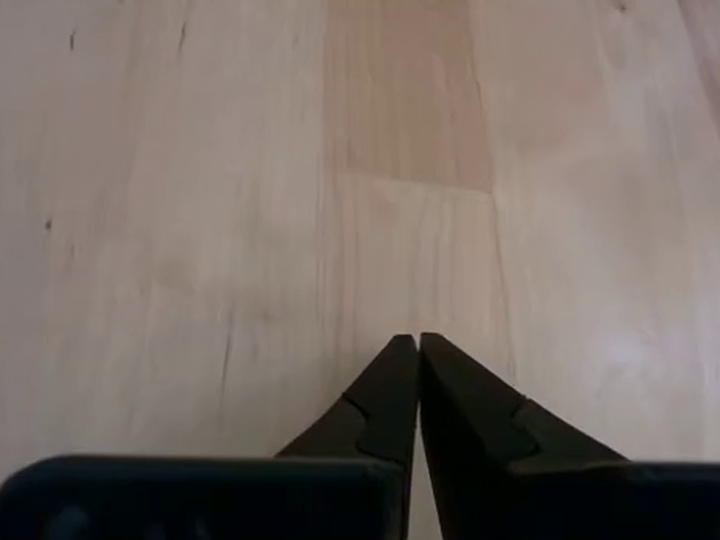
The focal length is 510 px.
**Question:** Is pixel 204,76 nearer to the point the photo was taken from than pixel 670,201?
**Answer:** Yep.

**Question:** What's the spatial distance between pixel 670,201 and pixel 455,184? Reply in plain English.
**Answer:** Between pixel 670,201 and pixel 455,184, the distance is 7.5 centimeters.

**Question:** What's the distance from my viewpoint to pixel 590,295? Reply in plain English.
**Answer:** Pixel 590,295 appears at a camera distance of 13.6 centimeters.

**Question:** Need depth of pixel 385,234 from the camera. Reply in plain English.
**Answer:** Pixel 385,234 has a depth from the camera of 12.5 centimeters.

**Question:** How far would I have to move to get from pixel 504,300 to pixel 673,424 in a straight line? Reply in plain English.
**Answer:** Going straight from pixel 504,300 to pixel 673,424 covers 5.5 centimeters.

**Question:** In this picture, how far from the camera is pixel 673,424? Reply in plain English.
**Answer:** Pixel 673,424 sits 12.9 centimeters from the camera.

